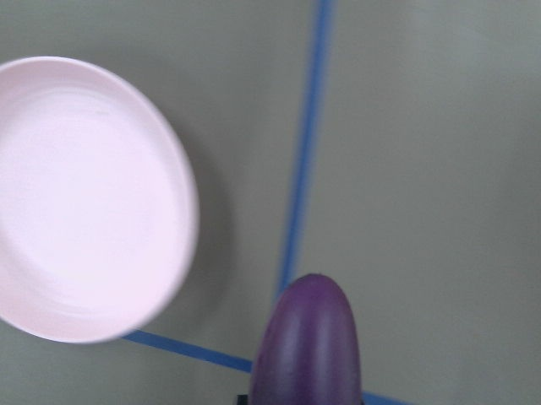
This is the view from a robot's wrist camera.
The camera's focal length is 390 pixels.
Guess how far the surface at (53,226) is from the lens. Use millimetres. 298 millimetres.
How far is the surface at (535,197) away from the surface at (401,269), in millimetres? 97 millimetres.
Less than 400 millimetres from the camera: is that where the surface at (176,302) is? Yes.
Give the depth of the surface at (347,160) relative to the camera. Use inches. 10.6 inches.
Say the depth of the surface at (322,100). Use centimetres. 26.6 centimetres.
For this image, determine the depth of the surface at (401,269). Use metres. 0.272 metres.
